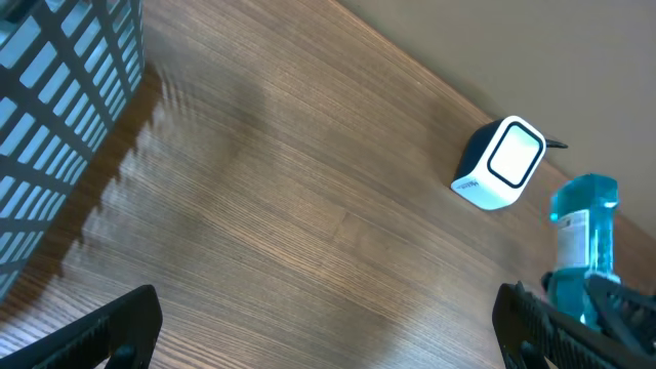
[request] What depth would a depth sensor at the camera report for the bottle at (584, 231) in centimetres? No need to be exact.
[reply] 31 cm
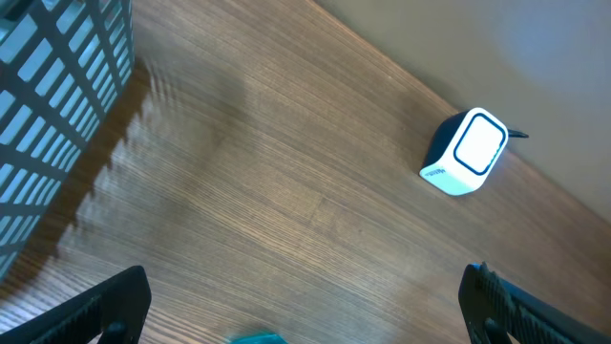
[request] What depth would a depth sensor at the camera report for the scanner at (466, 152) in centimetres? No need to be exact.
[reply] 48 cm
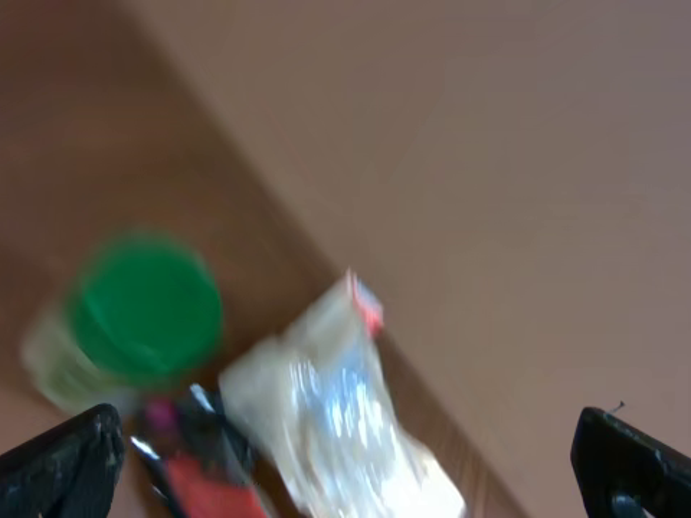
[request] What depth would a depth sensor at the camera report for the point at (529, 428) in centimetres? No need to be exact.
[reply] 46 cm
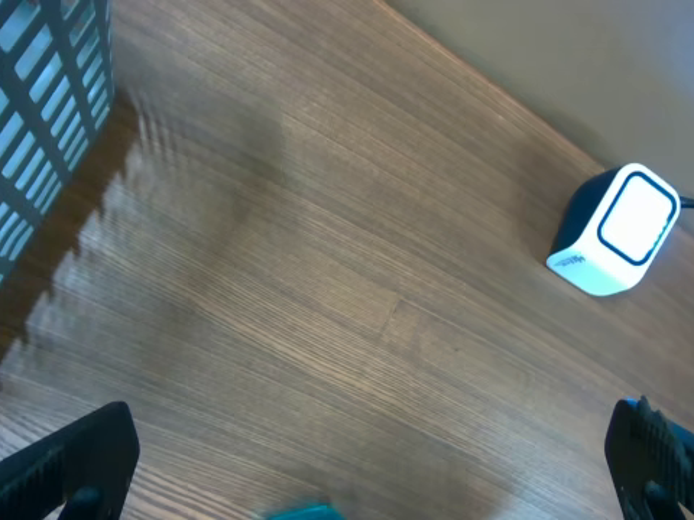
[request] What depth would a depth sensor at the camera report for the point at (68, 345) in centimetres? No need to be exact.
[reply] 37 cm
